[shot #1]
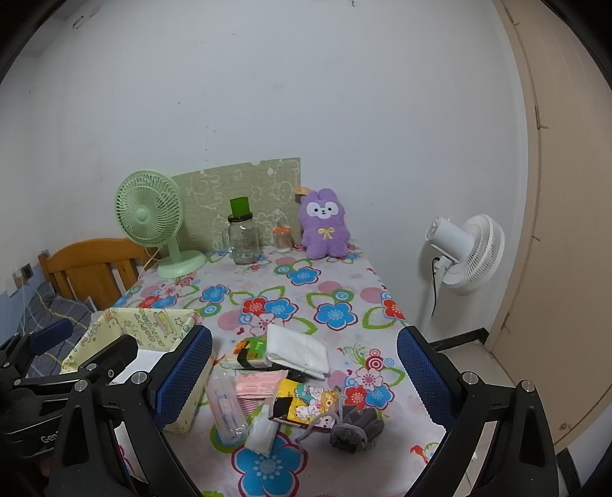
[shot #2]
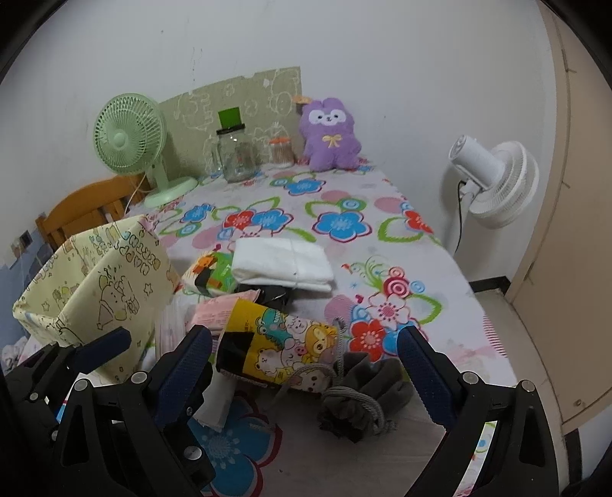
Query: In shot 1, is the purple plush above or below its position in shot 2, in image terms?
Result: below
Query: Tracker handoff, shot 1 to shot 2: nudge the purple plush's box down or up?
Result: up
